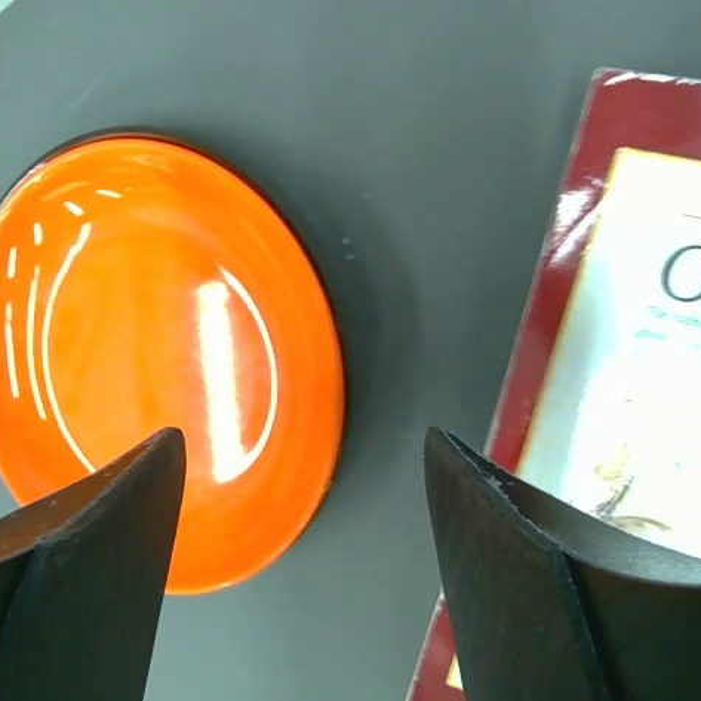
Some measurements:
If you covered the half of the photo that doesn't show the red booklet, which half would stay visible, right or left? Right
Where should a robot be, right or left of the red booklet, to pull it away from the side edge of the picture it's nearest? Left
